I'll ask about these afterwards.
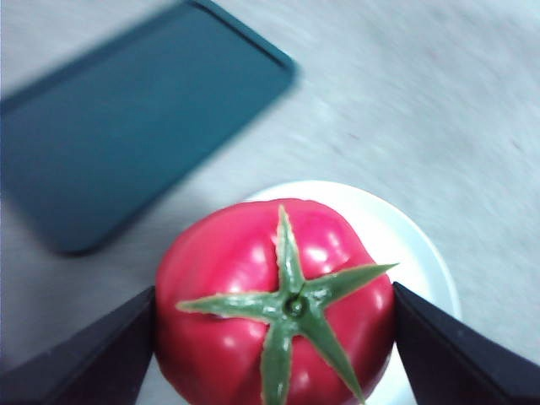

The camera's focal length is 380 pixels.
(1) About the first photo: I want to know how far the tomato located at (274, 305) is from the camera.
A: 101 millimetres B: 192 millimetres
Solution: A
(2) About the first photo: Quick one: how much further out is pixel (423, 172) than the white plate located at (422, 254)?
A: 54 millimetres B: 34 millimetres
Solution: A
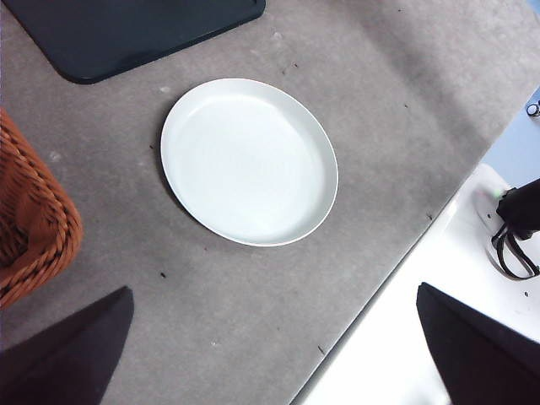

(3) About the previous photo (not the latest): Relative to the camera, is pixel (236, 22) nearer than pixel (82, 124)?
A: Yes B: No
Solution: B
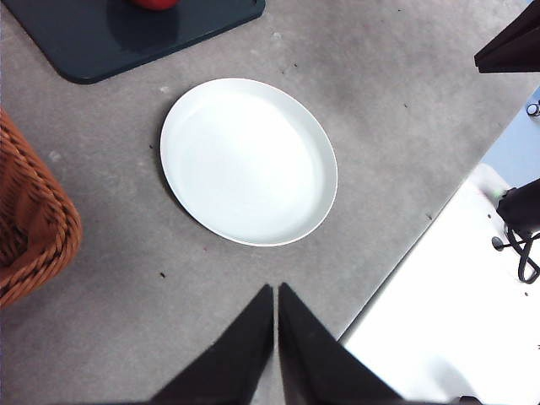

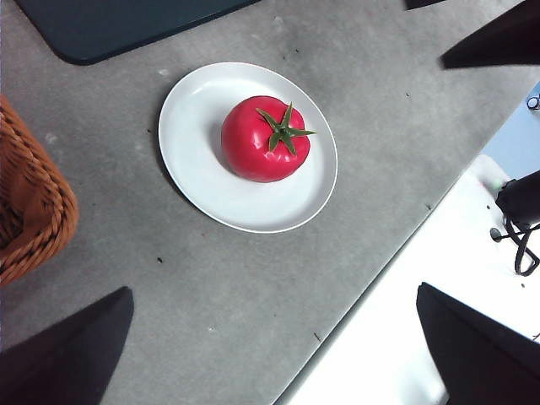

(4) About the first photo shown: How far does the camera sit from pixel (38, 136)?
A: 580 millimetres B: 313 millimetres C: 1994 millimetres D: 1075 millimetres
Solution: B
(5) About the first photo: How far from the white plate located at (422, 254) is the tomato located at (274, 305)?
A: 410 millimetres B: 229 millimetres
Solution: B
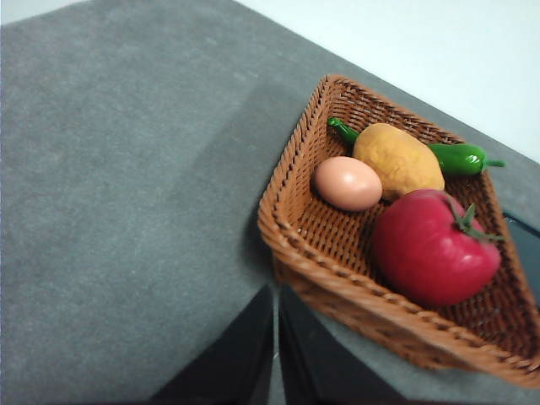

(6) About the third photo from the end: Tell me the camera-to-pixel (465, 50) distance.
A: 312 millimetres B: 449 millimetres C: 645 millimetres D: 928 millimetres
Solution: C
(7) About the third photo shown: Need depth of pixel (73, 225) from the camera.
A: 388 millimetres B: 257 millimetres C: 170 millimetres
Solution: B
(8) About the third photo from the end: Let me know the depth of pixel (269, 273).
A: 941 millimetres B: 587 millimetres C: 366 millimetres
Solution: C
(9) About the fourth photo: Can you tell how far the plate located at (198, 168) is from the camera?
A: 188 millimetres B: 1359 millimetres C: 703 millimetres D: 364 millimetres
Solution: D
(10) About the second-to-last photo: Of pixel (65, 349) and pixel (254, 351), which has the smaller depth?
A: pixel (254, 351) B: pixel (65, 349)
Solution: B
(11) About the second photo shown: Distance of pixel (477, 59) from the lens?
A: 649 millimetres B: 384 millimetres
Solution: A
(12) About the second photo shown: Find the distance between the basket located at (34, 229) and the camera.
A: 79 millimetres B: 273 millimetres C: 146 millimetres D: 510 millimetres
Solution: B
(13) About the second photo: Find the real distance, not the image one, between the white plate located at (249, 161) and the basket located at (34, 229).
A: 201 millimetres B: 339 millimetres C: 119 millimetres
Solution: A
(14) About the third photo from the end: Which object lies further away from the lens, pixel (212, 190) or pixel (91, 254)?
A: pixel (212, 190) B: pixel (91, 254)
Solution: A
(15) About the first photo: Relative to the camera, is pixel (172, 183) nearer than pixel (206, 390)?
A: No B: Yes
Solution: A
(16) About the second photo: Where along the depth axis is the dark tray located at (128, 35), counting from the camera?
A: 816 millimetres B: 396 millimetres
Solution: B
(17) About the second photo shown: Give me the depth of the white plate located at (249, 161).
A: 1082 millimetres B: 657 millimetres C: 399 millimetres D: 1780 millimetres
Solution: C
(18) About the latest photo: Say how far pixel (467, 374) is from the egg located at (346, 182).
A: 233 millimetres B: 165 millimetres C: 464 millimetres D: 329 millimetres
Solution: B
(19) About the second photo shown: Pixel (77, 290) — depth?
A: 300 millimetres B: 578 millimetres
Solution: A
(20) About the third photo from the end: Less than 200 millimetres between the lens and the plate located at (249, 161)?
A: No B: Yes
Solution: A
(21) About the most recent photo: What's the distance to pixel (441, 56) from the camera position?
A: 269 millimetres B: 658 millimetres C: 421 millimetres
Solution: B
